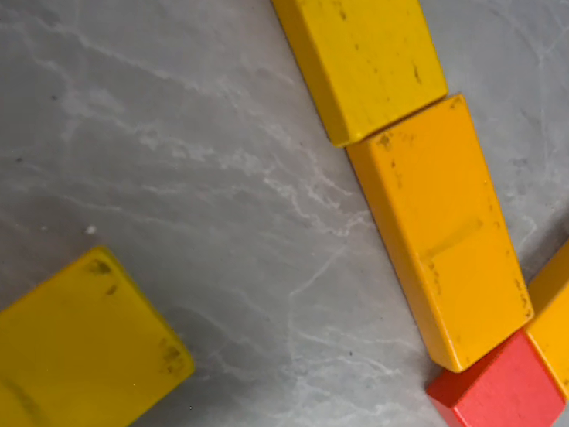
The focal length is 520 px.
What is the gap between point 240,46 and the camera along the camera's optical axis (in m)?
0.128

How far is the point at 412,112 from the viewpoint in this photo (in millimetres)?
124

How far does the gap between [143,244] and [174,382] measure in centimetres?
3.0

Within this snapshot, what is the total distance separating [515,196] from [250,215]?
0.079m

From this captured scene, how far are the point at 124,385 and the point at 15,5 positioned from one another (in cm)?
7.1

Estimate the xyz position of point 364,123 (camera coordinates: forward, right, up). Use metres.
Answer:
(0.121, 0.019, 0.019)

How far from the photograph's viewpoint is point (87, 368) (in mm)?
105

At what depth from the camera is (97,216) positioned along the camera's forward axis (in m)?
0.120

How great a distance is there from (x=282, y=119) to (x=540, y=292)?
0.086 meters

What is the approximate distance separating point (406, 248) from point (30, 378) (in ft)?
0.265

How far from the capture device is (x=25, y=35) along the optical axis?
0.385 feet

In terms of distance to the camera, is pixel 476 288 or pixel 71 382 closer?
pixel 71 382

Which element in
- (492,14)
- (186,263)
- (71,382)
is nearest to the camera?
(71,382)

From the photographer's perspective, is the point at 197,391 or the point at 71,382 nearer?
the point at 71,382

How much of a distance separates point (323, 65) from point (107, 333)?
68 millimetres

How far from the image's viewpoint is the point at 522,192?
5.86 inches

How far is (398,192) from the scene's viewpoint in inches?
4.81

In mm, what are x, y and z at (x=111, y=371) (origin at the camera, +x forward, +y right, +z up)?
(106, -32, -29)

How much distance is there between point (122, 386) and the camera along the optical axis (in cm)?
10.6

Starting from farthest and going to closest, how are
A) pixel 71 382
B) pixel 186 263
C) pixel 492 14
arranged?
pixel 492 14 → pixel 186 263 → pixel 71 382

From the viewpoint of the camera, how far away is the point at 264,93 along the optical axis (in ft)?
0.422

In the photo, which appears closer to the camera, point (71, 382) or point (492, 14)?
point (71, 382)

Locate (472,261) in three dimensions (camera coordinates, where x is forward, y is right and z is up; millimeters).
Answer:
(127, 48, -12)
